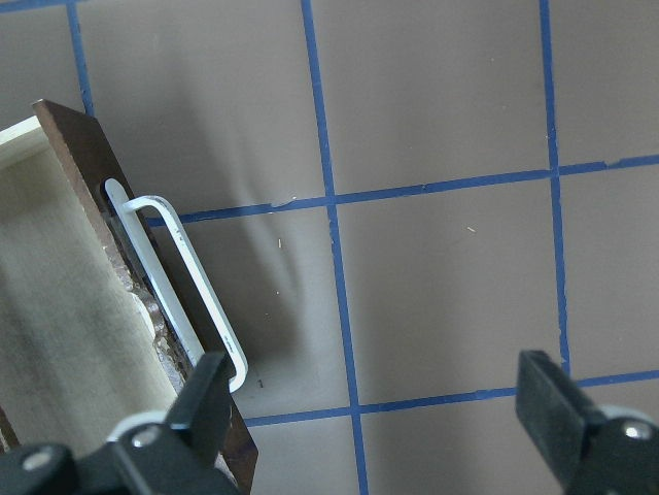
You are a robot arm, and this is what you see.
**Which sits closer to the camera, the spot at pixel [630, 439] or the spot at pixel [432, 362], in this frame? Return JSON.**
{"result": "spot at pixel [630, 439]"}

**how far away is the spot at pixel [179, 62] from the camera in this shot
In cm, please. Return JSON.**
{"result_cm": 49.0}

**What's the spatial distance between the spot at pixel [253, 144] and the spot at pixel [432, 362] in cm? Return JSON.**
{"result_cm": 30.4}

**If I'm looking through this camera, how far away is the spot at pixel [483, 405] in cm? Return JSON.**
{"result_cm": 53.9}

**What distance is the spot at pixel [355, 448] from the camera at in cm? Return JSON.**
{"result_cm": 54.5}

